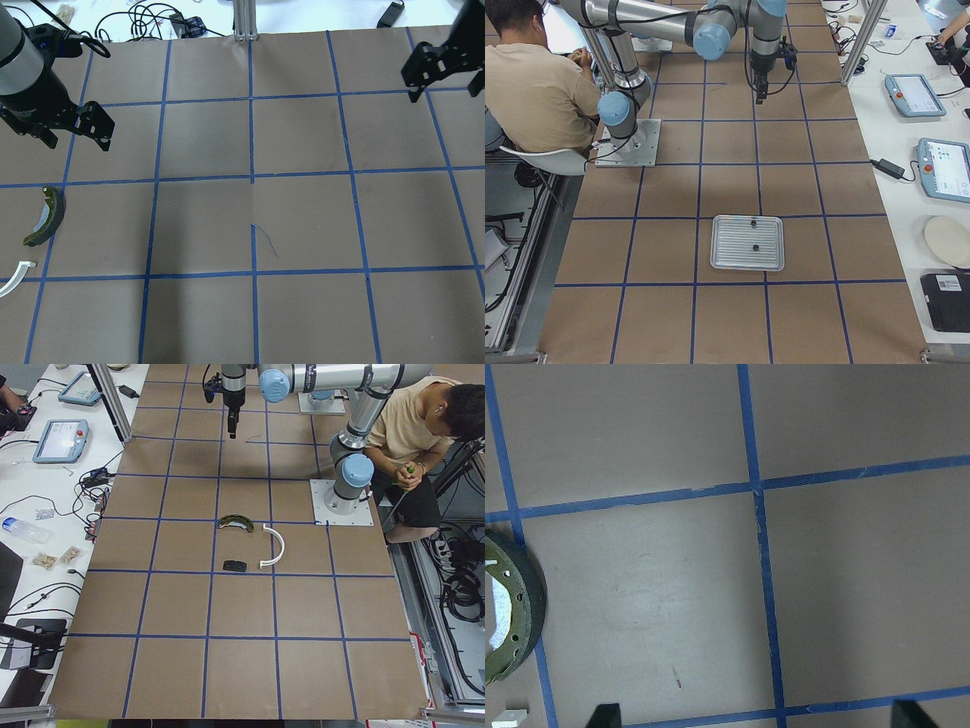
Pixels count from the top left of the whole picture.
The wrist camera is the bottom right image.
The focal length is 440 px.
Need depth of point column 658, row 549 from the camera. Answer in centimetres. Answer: roughly 44.0 cm
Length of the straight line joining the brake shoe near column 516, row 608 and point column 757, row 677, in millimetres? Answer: roughly 251 mm
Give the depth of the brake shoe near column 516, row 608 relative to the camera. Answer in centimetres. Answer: roughly 42.8 cm
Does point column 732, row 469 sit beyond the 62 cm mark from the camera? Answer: no
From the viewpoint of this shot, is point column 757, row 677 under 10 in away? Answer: no
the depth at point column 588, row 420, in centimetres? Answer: roughly 42.1 cm
